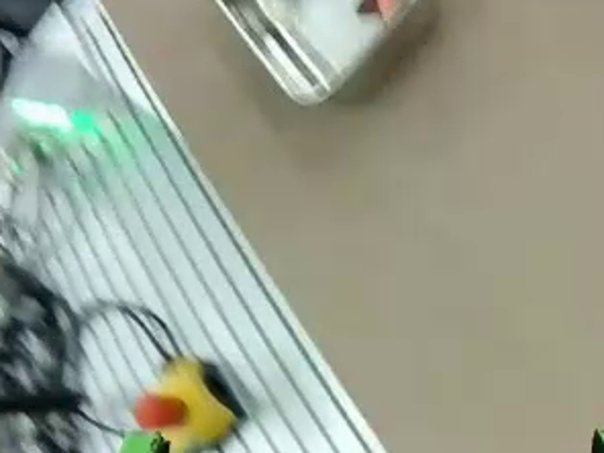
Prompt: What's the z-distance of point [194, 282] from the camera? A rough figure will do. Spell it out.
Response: eighty-two centimetres

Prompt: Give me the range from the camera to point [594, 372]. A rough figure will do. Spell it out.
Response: forty-two centimetres

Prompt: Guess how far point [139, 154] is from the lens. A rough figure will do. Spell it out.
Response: ninety centimetres

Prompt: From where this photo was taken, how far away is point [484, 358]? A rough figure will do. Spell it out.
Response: forty-six centimetres

